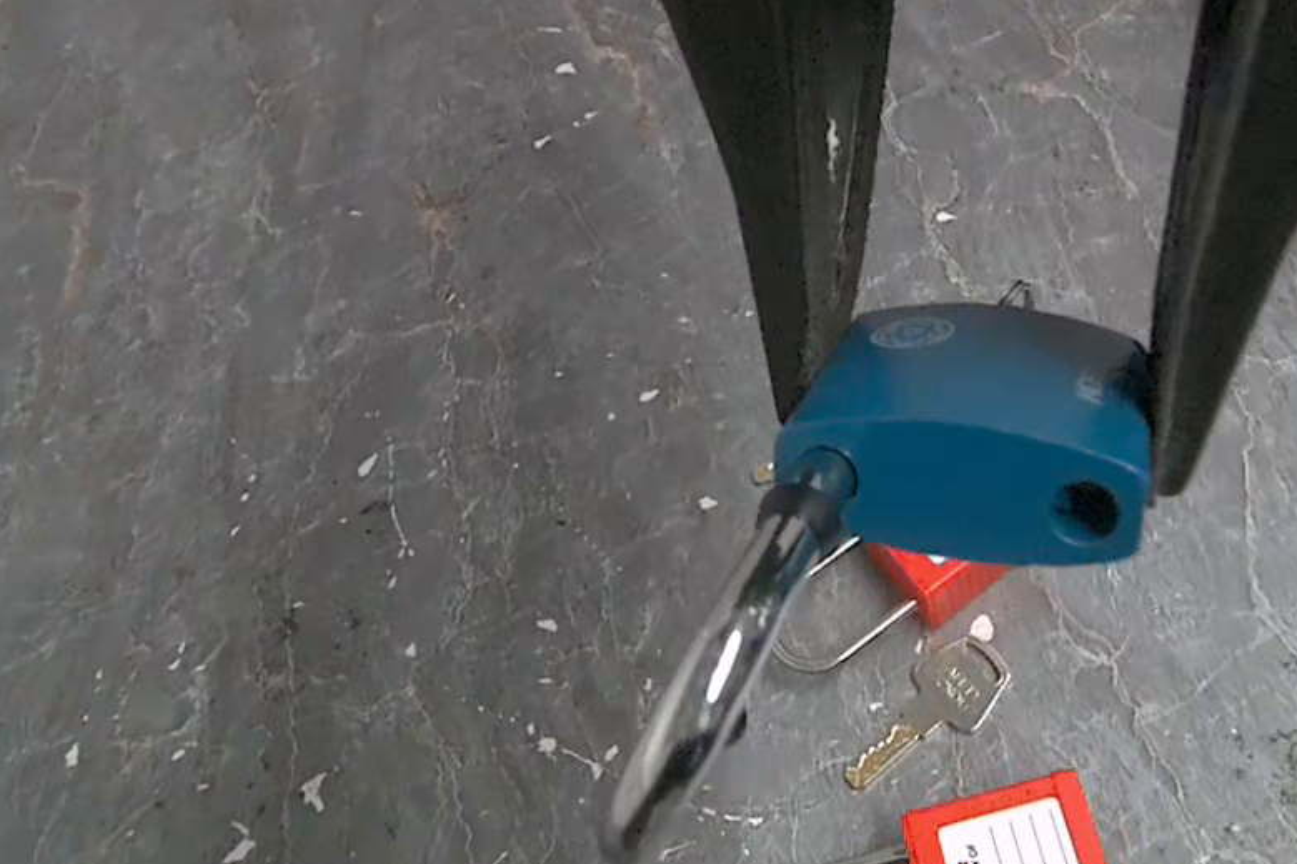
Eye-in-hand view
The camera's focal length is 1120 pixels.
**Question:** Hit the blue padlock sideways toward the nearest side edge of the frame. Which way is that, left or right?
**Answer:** right

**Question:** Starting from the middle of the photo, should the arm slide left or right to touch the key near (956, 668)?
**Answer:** right

